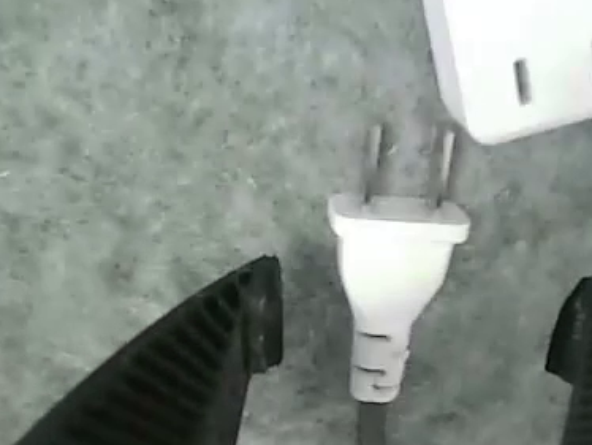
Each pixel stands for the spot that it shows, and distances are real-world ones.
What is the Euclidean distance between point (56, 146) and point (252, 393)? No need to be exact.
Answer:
0.06 meters
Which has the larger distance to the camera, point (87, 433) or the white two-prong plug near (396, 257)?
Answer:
the white two-prong plug near (396, 257)
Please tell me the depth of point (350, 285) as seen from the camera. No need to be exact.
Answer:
0.13 meters
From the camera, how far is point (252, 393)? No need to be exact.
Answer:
0.15 meters
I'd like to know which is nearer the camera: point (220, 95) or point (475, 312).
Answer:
point (220, 95)
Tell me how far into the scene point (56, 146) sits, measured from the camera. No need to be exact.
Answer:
0.13 meters
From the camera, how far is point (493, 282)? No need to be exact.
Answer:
0.14 meters
